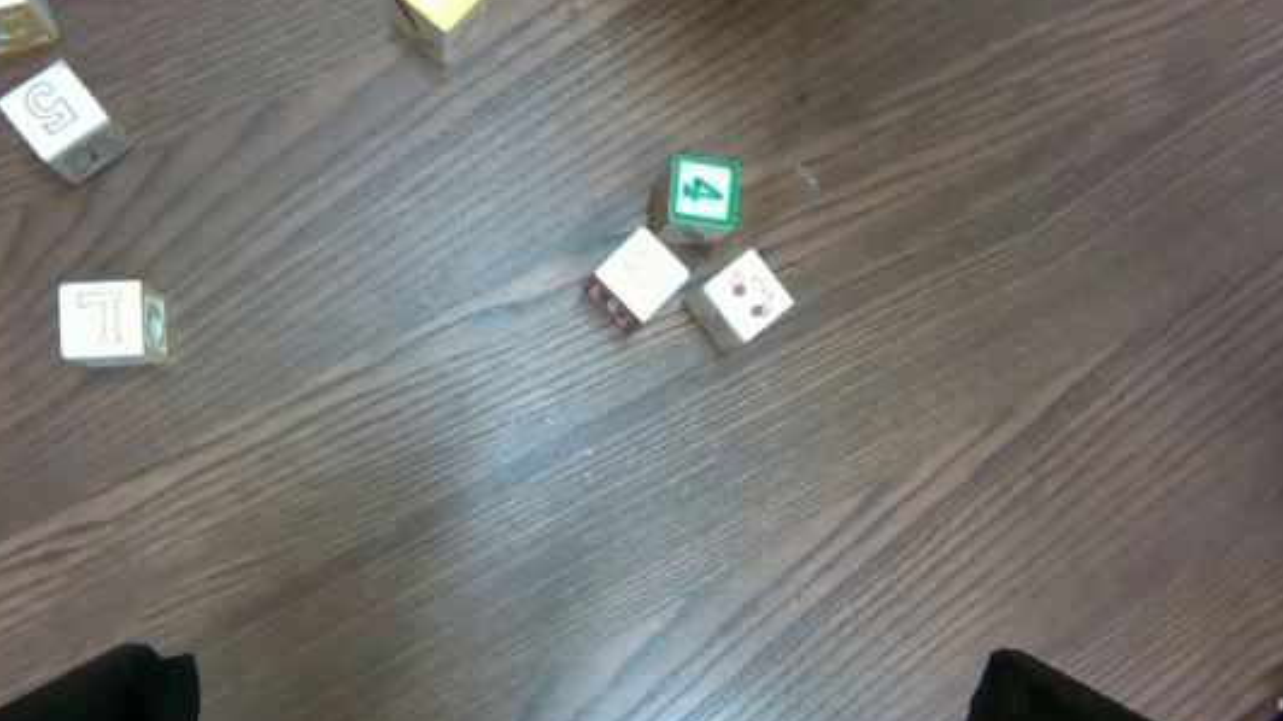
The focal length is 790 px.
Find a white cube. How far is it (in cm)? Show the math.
Location: (54, 112)
Edges: (34, 150), (92, 99)
Size in pixels = √((92 − 34)² + (150 − 99)²) = 77 px
Real size ≈ 3.0 cm
Distance from the camera = focal length × real size ÷ size in pixels = 790 × 3.0 ÷ 77 = 30.8 cm
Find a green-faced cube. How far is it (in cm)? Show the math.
Location: (702, 184)
Edges: (654, 198), (739, 198)
Size in pixels = 739 − 654 = 85 px
Real size ≈ 3.6 cm
Distance from the camera = focal length × real size ÷ size in pixels = 790 × 3.6 ÷ 85 = 33.5 cm
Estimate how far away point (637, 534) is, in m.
0.35
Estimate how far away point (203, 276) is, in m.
0.34
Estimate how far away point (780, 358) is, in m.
0.37
